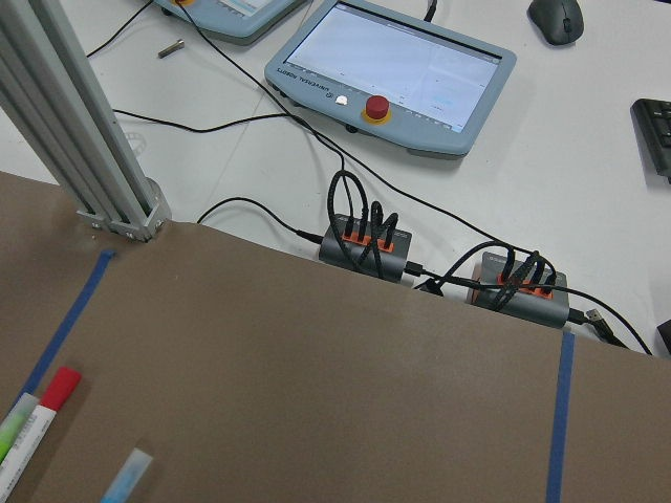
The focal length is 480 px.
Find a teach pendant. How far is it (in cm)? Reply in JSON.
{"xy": [393, 74], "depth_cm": 66.1}
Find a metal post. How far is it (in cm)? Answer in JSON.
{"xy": [72, 136], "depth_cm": 32.6}
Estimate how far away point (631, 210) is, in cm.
60.8
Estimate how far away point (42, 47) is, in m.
0.257
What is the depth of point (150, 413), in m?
0.369
